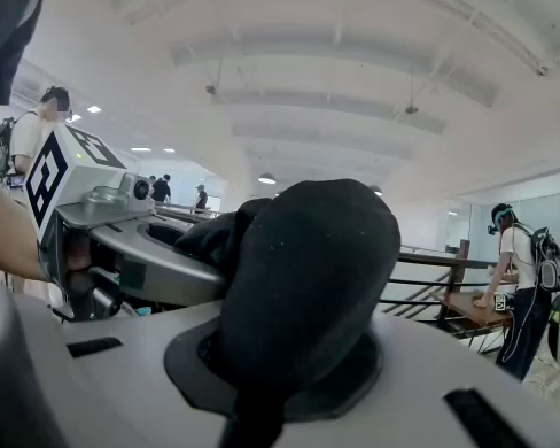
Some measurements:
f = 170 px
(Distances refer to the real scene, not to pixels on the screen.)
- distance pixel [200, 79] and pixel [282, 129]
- 233 cm
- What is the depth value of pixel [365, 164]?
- 476 cm
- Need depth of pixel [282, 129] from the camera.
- 417 cm
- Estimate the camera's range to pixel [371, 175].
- 520 cm
